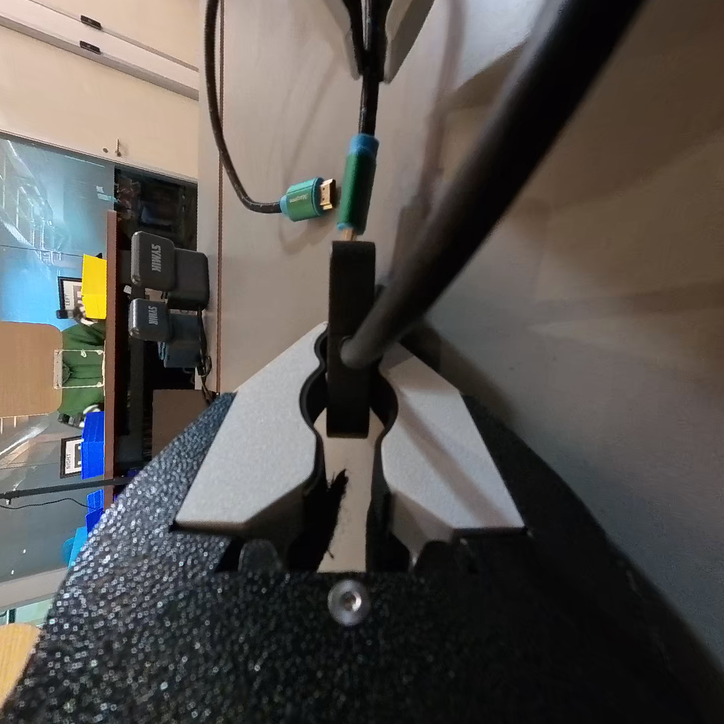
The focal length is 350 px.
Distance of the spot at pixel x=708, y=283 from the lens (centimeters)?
~6.9cm

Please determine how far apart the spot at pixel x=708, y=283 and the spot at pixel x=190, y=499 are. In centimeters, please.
~10.8cm

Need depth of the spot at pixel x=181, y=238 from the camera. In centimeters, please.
~364.5cm

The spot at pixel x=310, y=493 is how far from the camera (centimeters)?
~7.0cm

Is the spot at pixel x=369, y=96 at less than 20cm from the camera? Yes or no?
yes

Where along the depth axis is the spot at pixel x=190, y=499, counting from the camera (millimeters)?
~66mm

